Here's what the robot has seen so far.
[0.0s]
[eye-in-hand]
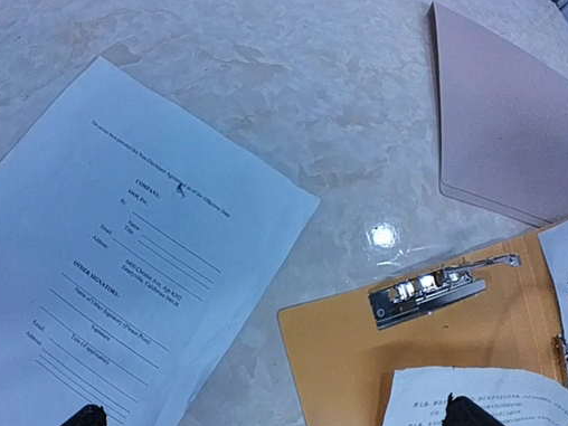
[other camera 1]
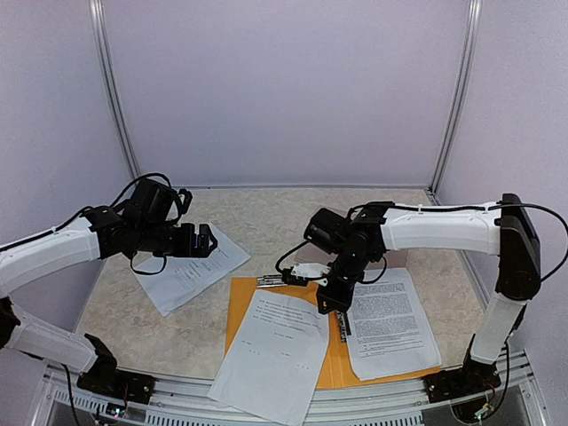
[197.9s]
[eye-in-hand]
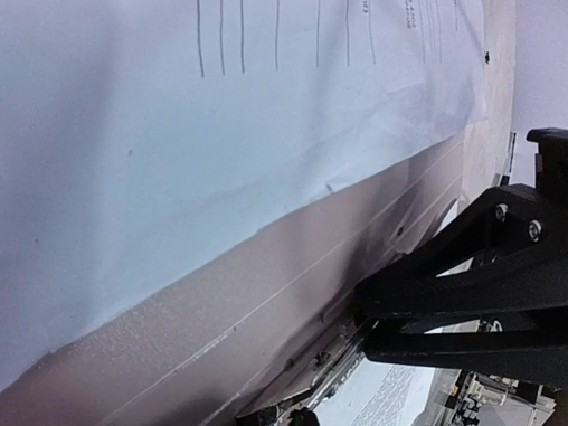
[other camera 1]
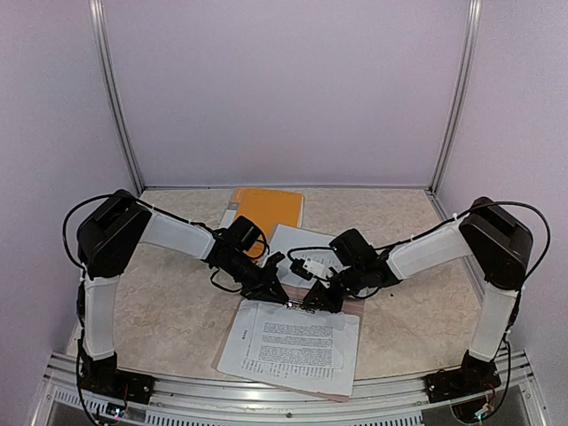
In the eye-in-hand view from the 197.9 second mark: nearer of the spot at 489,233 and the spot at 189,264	the spot at 189,264
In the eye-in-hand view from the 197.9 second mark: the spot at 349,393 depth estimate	15.5 centimeters
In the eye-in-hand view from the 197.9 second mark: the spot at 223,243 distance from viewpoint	8.4 centimeters
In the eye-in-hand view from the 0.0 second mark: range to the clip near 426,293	28.7 centimeters
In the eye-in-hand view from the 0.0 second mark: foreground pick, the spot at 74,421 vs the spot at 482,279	the spot at 74,421
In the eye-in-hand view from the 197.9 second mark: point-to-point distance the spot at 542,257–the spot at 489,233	4.4 centimeters
